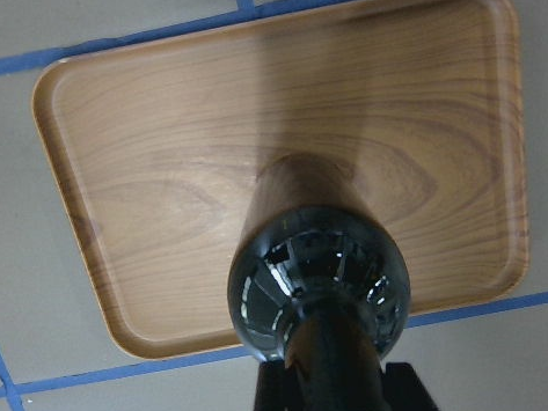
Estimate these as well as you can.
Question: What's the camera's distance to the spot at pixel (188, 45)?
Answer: The spot at pixel (188, 45) sits about 340 mm away.

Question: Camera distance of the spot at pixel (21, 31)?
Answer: 340 mm from the camera.

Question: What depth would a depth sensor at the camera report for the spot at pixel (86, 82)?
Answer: It's 349 mm away.

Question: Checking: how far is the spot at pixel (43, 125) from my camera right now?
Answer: About 354 mm.

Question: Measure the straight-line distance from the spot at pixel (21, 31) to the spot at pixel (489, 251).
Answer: That's roughly 349 mm.

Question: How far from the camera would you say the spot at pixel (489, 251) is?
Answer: 385 mm or so.

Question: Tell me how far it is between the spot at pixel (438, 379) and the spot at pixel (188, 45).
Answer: About 317 mm, straight-line.

